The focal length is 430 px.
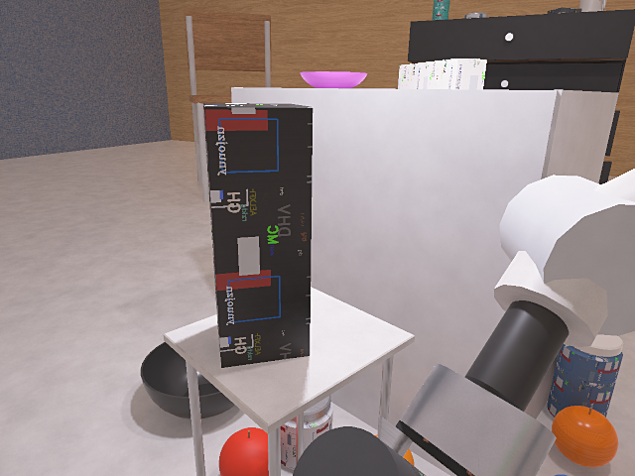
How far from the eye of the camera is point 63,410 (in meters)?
0.689

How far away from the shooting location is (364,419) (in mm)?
671

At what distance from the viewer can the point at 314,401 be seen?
0.998 feet

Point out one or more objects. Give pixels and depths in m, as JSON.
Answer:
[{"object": "bowl", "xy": [332, 78], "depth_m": 0.633}, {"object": "jar", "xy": [586, 375], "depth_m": 0.629}, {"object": "box", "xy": [444, 74], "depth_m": 0.608}]

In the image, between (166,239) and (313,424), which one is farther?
(166,239)

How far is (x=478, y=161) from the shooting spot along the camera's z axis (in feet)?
1.512

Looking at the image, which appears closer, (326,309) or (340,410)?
(326,309)

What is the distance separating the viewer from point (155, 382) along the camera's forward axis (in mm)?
700

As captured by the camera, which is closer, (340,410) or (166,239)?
(340,410)

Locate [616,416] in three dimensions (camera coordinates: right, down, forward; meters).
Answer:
(0.477, 0.286, 0.693)

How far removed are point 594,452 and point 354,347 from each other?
0.432 metres

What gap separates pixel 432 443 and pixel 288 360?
120 millimetres

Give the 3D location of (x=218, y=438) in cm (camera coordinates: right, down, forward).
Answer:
(-14.5, 29.4, 63.7)

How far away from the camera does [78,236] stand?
149.6cm

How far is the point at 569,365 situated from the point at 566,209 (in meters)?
0.438

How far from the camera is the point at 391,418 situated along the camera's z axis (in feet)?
2.074

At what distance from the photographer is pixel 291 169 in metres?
0.298

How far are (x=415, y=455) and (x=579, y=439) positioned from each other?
216 mm
